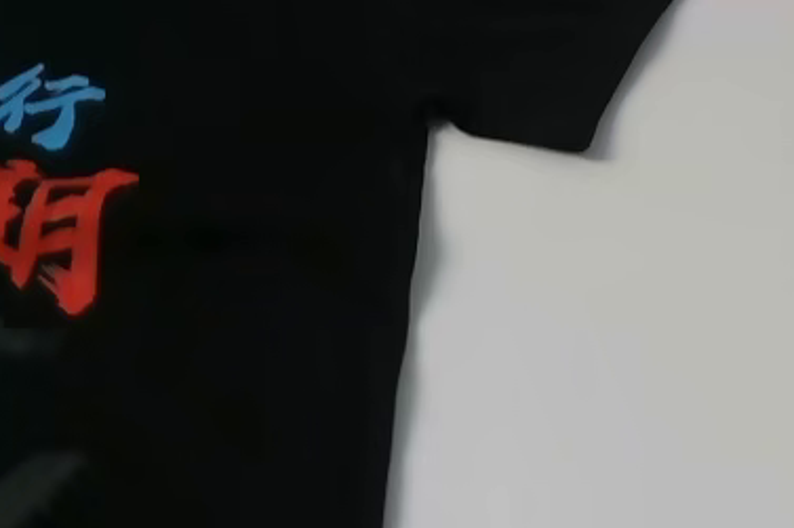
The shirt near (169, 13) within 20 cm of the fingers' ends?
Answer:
no
